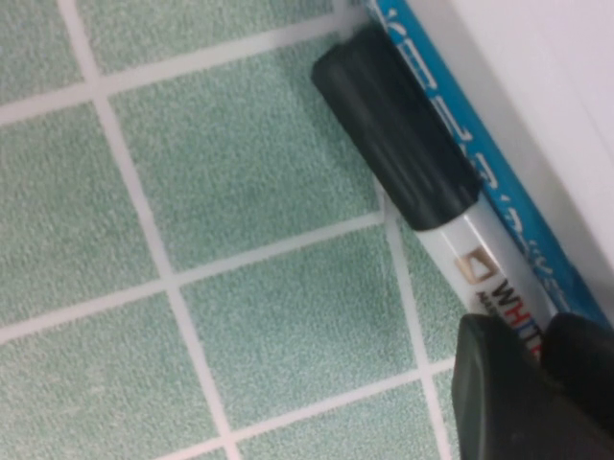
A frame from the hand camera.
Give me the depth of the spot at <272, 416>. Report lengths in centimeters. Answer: Somewhere near 13.2 cm.
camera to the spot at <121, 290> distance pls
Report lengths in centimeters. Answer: Around 11.9 cm.
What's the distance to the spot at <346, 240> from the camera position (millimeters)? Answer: That's 124 mm.
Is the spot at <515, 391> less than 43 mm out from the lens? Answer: no
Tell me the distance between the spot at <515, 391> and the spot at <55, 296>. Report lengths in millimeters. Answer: Roughly 87 mm.
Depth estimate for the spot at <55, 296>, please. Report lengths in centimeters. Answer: 11.7 cm, roughly.
